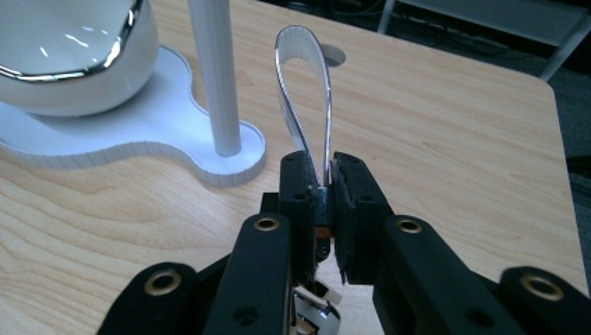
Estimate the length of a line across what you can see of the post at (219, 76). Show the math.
Physical size ~ 1.9 cm
Endpoints: (203, 78), (235, 76)
Size in the image = sqrt((235 - 203)**2 + (78 - 76)**2) = 32 px
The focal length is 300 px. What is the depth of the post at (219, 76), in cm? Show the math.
Depth = focal length * physical size / size in the image = 300 * 1.9 / 32 = 17.8 cm
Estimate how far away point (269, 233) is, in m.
0.07
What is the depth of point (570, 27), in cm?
123.0
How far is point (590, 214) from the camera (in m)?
1.07
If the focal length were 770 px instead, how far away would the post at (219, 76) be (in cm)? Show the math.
Depth = focal length * physical size / size in the image = 770 * 1.9 / 32 = 45.7 cm
